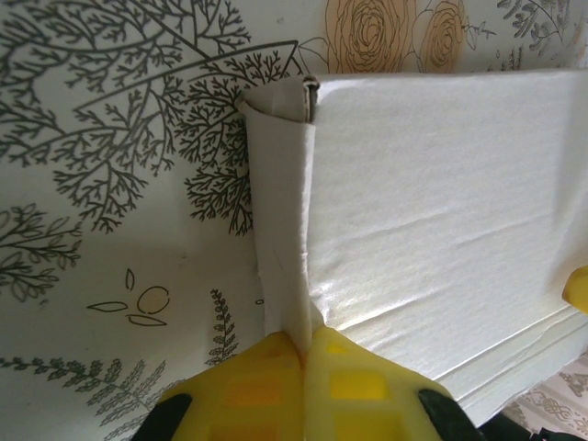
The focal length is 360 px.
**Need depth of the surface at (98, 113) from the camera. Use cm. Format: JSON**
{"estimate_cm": 6.1}

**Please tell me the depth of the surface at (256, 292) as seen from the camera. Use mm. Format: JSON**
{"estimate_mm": 104}

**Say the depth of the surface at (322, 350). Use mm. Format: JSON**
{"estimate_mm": 79}

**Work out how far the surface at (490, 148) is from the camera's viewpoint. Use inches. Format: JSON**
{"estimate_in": 4.2}

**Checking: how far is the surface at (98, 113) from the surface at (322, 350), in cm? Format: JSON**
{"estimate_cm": 6.4}

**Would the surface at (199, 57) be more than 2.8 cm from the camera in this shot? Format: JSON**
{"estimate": true}

